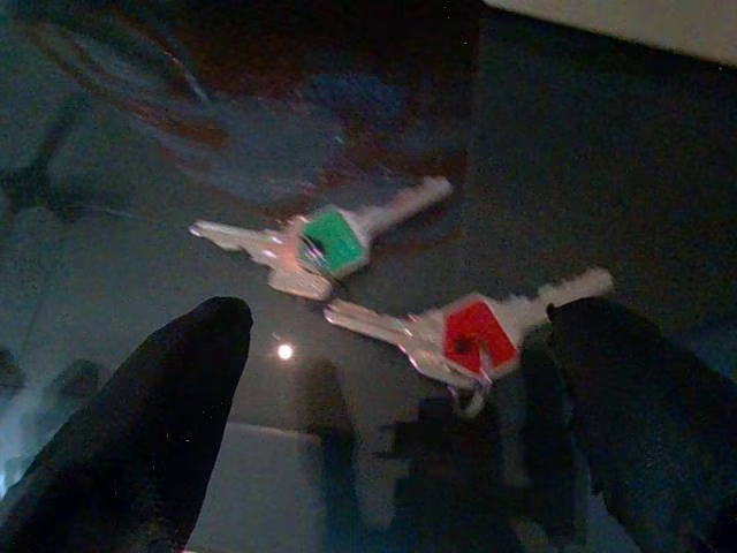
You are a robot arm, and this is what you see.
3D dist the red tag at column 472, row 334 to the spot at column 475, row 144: 2.4 in
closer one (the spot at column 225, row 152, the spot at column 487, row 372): The spot at column 487, row 372
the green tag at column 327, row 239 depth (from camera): 5.3 in
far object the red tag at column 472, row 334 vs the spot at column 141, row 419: The red tag at column 472, row 334
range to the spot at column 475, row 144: 5.8 in
